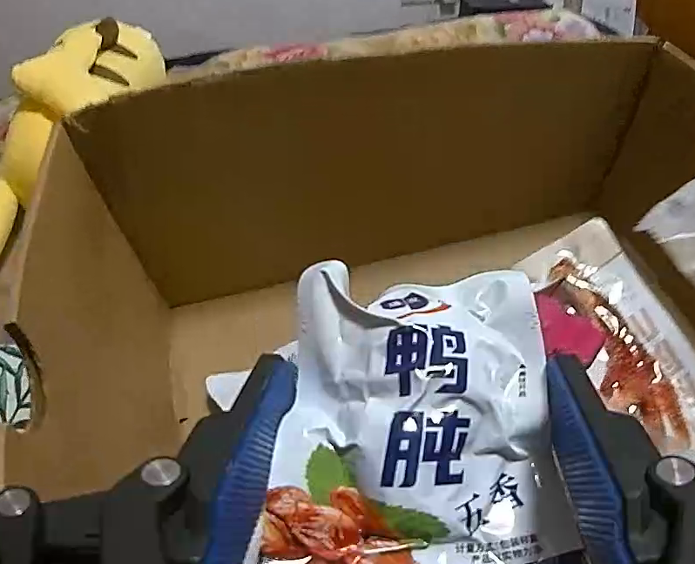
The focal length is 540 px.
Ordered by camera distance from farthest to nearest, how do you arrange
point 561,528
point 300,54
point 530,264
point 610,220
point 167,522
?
point 300,54
point 610,220
point 530,264
point 561,528
point 167,522

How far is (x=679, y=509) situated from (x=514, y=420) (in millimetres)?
44

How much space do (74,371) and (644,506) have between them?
0.511ft

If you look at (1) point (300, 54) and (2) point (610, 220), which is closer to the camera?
(2) point (610, 220)

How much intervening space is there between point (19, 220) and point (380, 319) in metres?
0.743

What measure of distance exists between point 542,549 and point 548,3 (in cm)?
220.5

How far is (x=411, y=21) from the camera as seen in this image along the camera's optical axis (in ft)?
5.992

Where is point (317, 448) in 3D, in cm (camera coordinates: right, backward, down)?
(-0.7, -10.6, 3.4)

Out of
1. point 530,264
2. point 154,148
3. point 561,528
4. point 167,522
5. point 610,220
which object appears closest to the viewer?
point 167,522

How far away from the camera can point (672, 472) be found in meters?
0.070

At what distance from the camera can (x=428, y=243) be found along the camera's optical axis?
11.78 inches

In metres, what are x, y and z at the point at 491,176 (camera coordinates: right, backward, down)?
(0.076, -0.274, -0.056)

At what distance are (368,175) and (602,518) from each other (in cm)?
20.4

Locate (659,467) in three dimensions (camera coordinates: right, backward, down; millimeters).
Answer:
(48, -71, 31)

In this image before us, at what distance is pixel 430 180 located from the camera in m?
0.266

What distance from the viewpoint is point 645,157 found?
10.52 inches

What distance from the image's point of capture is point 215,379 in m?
0.238

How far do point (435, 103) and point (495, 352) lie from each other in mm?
155

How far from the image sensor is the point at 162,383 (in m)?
0.236

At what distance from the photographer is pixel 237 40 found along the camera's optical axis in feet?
5.679

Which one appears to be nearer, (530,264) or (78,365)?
(78,365)

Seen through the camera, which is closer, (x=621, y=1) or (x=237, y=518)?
(x=237, y=518)

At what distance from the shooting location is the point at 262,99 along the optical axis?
21.0 cm
